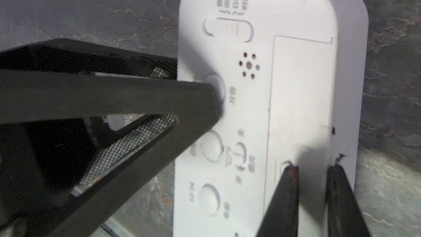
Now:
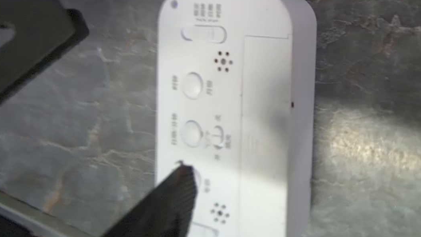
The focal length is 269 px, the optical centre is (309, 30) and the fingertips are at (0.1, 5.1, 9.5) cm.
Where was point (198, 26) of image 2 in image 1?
[221, 19]
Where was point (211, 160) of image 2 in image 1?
[232, 182]
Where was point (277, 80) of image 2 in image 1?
[314, 95]
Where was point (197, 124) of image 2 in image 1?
[218, 136]
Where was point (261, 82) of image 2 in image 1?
[294, 96]
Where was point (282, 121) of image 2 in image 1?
[319, 148]
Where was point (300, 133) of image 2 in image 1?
[341, 163]
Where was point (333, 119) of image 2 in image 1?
[383, 142]
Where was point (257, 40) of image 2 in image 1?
[291, 42]
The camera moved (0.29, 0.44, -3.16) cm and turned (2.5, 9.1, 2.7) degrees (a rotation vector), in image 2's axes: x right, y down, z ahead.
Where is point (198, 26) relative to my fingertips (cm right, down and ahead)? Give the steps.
Match in image 1: (221, 19)
Lens distortion: small
Without the rotation = (221, 19) rotated by (-2.5, -9.1, -2.7) degrees = (171, 36)
Shift in x = 171 - 198 = -27 px
Pixels from centre = 171 - 309 = -138 px
Depth = (focal length * move right - pixels from centre * move ahead) / shift = (269 * 0.29 - (-138) * (-3.16)) / (-27) = (78.01 - 436.08) / (-27) = -358.07 / (-27) = 13.3 cm
Right of the camera = (x - centre x) * depth / focal length = (198 - 309) * 13.3 / 269 = -5.5 cm
Down from the camera = (y - centre y) * depth / focal length = (26 - 30) * 13.3 / 269 = -0.2 cm
From the fingertips = (right, down, depth) - fingertips = (-5.5, -0.2, 13.3) - (0.1, 5.1, 9.5) = (-5.6, -5.3, 3.8) cm
Between the fingers? no
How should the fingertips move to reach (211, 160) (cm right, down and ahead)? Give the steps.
Match in image 1: (232, 182)
Lens distortion: small
Without the rotation = (232, 182) rotated by (-2.5, -9.1, -2.7) degrees = (189, 213)
Shift in y = 213 - 160 = 53 px
Pixels from centre = 213 - 30 = 183 px
Depth = (focal length * move down - pixels from centre * move ahead) / shift = (269 * 0.44 - 183 * (-3.16)) / 53 = (118.36 - (-578.28)) / 53 = 696.64 / 53 = 13.1 cm
Right of the camera: about -4.8 cm
Down from the camera: about 5.9 cm
From the fingertips = (right, down, depth) - fingertips = (-4.8, 5.9, 13.1) - (0.1, 5.1, 9.5) = (-4.9, 0.8, 3.6) cm
Between the fingers? no
